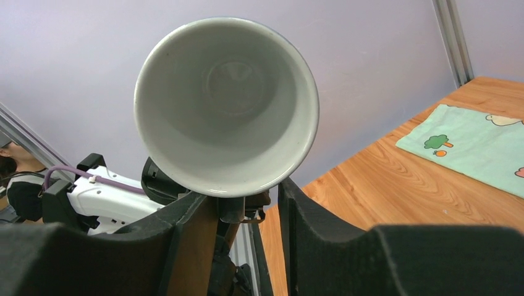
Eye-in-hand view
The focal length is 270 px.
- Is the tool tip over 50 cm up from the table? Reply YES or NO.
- NO.
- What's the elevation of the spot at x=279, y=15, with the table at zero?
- 40.4 cm.
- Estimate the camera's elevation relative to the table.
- 44.9 cm.
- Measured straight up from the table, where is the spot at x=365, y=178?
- 0.0 cm.
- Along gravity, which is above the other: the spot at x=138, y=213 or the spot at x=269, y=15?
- The spot at x=269, y=15.
